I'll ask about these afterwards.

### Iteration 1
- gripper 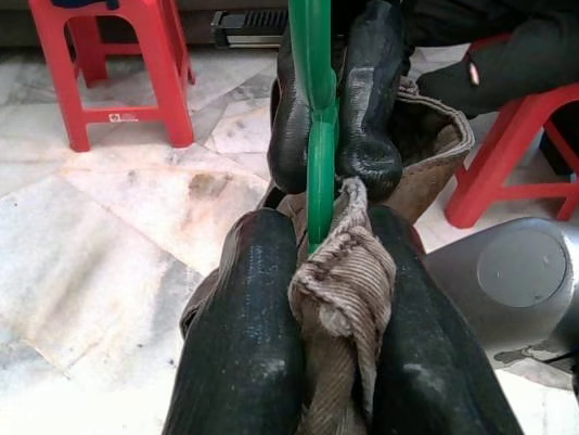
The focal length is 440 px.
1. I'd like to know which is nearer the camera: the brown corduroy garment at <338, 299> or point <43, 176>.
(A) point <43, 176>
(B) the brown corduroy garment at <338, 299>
B
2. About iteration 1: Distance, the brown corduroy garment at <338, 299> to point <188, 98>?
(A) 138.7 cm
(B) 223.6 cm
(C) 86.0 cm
A
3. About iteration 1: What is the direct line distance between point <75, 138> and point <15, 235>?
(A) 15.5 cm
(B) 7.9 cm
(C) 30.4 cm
C

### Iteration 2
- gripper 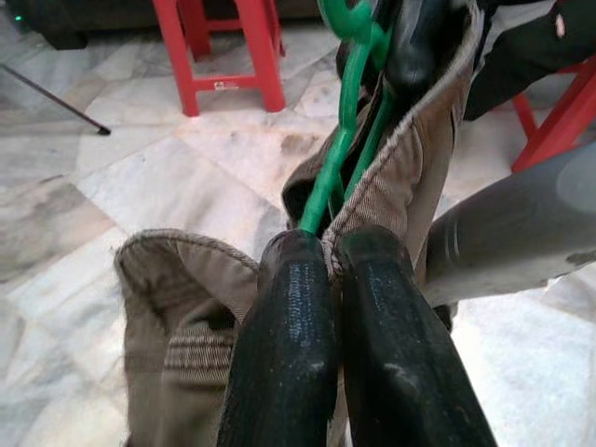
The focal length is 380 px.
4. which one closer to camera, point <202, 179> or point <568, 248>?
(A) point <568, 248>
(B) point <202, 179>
A
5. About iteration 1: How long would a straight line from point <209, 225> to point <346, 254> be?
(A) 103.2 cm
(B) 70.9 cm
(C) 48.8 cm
A
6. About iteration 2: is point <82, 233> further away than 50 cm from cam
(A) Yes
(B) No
A
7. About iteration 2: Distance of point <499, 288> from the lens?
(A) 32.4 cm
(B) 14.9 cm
A
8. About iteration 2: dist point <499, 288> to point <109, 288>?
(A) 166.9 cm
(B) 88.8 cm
B
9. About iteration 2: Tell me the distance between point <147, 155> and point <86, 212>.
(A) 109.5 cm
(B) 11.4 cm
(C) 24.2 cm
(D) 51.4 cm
C
